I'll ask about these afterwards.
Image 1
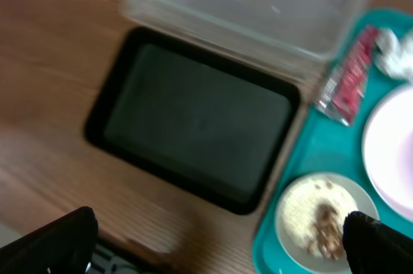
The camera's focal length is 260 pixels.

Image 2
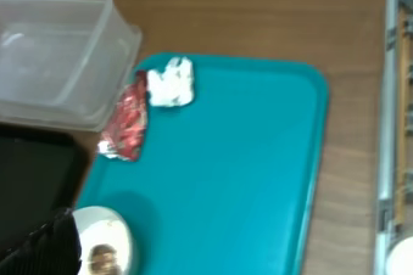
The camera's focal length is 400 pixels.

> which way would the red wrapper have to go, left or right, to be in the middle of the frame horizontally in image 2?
right
